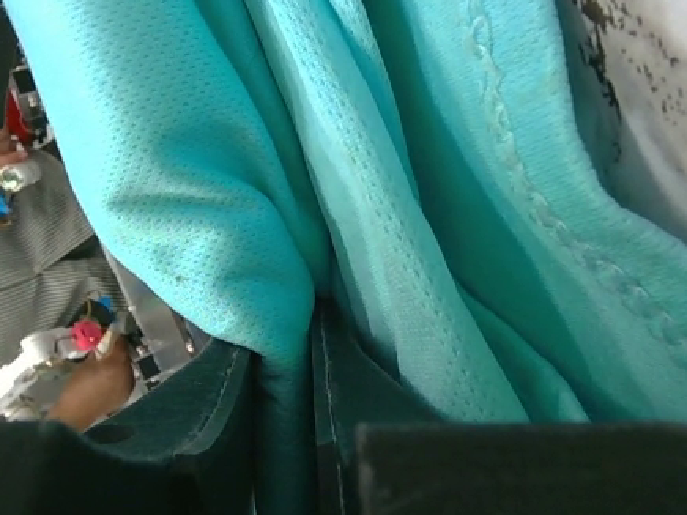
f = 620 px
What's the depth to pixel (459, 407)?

About 8.9 cm

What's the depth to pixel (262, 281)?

About 10.9 cm

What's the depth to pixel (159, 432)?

About 7.4 cm

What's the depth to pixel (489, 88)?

About 8.0 cm

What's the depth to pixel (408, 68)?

About 9.3 cm

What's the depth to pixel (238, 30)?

About 11.0 cm

